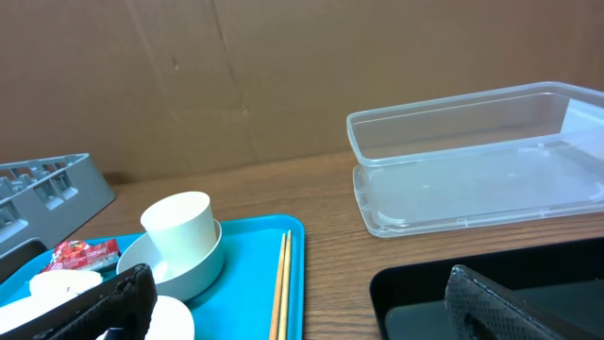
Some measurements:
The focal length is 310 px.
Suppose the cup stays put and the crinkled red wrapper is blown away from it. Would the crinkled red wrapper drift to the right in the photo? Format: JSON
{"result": "no"}
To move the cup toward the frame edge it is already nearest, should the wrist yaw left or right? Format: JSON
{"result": "right"}
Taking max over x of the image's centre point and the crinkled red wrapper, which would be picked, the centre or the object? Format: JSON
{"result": "the centre"}
